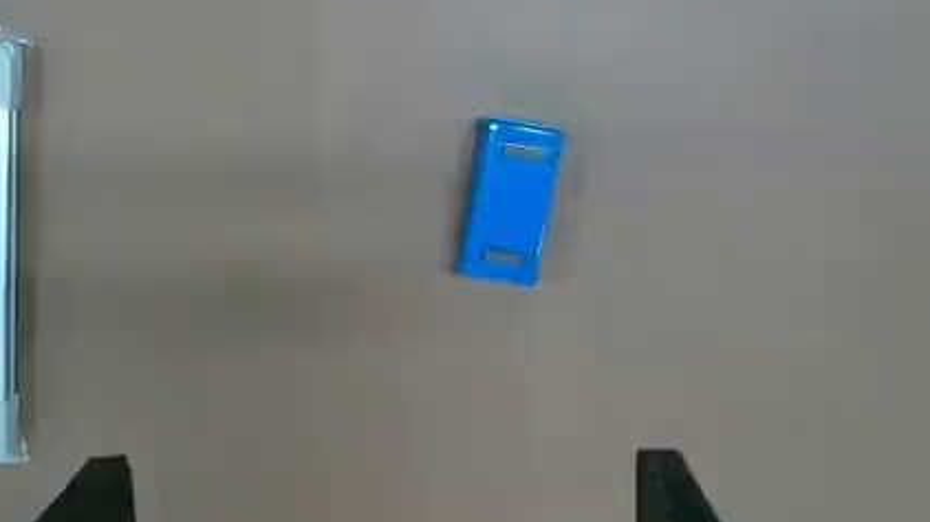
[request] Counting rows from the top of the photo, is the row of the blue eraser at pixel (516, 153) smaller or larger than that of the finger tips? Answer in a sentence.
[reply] The row number is smaller for the blue eraser at pixel (516, 153).
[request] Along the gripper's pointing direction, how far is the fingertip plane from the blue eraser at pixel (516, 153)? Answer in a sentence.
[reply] The approach-axis offset between the TCP and the blue eraser at pixel (516, 153) is 16.3 inches.
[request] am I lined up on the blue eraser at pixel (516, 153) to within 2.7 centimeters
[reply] no
